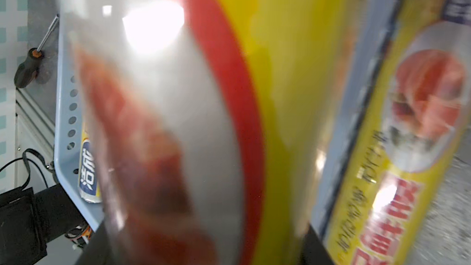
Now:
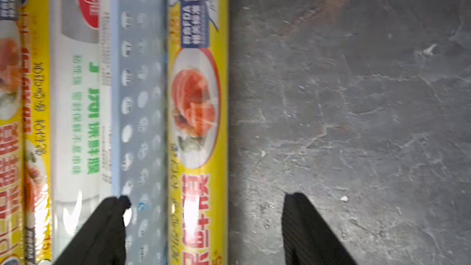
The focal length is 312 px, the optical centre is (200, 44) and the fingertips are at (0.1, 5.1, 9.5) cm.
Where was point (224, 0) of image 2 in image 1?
out of view
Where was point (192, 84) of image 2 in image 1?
[440, 72]
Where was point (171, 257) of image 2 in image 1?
[336, 244]
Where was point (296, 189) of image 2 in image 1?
out of view
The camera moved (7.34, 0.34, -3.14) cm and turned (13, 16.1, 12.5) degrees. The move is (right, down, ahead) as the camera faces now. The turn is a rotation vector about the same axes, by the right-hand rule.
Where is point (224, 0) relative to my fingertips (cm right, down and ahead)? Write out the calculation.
Same point in image 1: out of view, so can't triangulate
Estimated depth: about 19.8 cm
Right of the camera: about 1.5 cm
Down from the camera: about -2.6 cm
Offset = (right, down, depth) - fingertips = (1.5, -2.6, 19.8) - (0.1, 5.1, 9.5) = (1.4, -7.7, 10.3) cm
If I closed now, would that point be between the fingertips? no
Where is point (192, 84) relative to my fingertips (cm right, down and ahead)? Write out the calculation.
Same point in image 1: (440, 72)
Lens distortion: small
With the camera's turn undone = (440, 72) rotated by (-13, -16.1, -12.5) degrees = (335, 98)
Shift in x = 335 - 192 = 143 px
Pixels from centre = 335 - 200 = 135 px
Depth = (focal length * move right - pixels from centre * move ahead) / shift = (312 * 7.34 - 135 * (-3.14)) / 143 = (2290.08 - (-423.9)) / 143 = 2713.98 / 143 = 19.0 cm
Right of the camera = (x - centre x) * depth / focal length = (192 - 200) * 19.0 / 312 = -0.5 cm
Down from the camera = (y - centre y) * depth / focal length = (84 - 44) * 19.0 / 312 = 2.4 cm
Offset = (right, down, depth) - fingertips = (-0.5, 2.4, 19.0) - (0.1, 5.1, 9.5) = (-0.6, -2.7, 9.5) cm
If I closed now, would that point be between the fingertips? no
